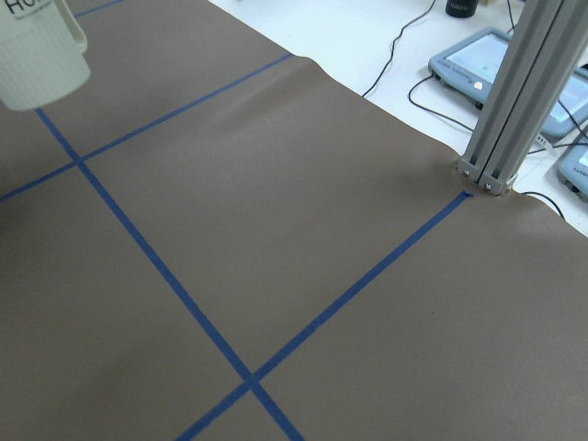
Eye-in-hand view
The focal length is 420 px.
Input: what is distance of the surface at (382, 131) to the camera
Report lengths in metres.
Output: ~0.624 metres.
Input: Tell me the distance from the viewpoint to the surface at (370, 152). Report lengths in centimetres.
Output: ~59.9 centimetres.
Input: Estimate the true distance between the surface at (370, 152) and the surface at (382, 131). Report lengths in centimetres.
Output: ~4.7 centimetres.
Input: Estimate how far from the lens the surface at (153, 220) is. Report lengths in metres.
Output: ~0.532 metres.
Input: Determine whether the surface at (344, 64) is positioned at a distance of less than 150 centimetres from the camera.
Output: Yes.
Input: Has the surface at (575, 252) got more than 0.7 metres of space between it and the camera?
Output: No.
